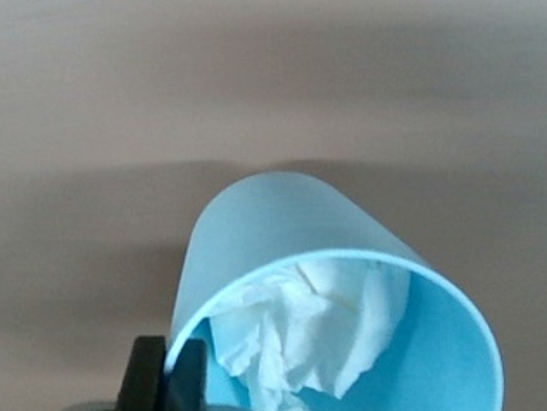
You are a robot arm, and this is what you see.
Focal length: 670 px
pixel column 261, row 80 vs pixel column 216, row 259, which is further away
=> pixel column 261, row 80
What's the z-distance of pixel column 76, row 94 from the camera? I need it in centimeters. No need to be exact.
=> 23
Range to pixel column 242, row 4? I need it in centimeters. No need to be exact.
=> 22
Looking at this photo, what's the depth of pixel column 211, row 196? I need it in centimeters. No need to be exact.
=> 24
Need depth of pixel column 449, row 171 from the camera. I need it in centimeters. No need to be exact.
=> 25
